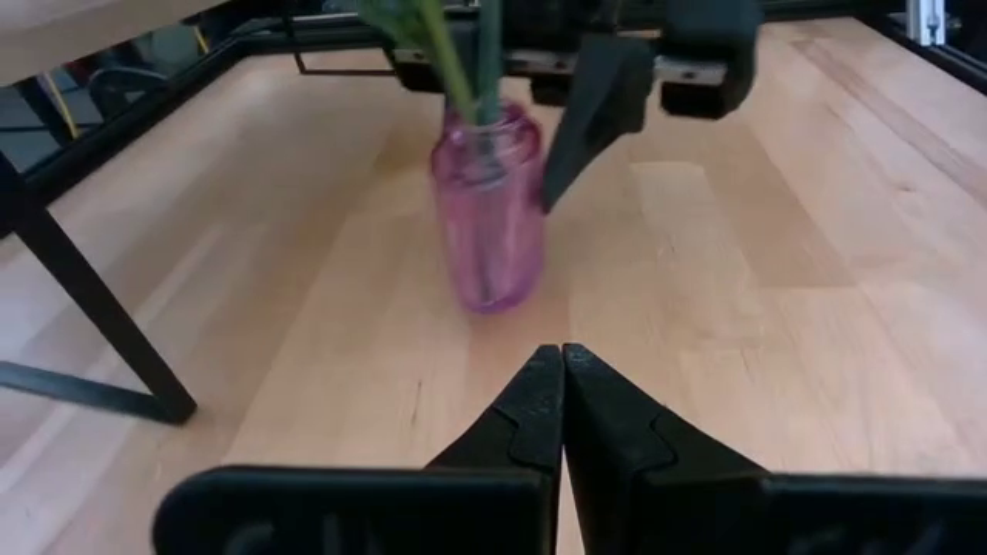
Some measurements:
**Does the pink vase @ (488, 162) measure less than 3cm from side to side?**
No

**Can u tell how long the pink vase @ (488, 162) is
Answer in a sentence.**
The estimated length of the pink vase @ (488, 162) is 8.3cm.

